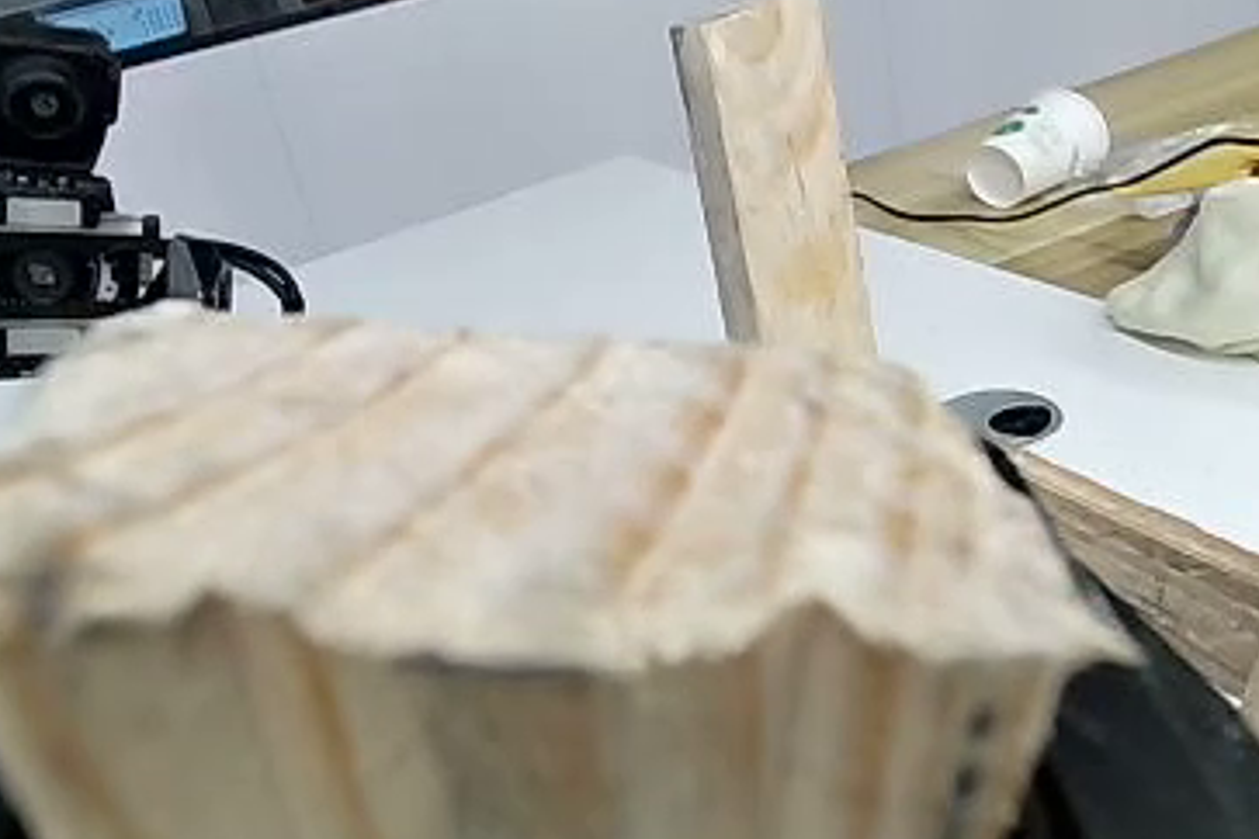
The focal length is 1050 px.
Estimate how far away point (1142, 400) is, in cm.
50.5
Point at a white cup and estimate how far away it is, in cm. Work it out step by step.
Location: (1045, 143)
Endpoints: (967, 182), (1101, 115)
Apparent size = √((1101 − 967)² + (182 − 115)²) = 150 px
Physical size ≈ 11.9 cm
Distance = focal length × physical size ÷ apparent size = 1050 × 11.9 ÷ 150 = 83.3 cm
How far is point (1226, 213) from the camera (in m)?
0.505
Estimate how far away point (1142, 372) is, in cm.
52.6
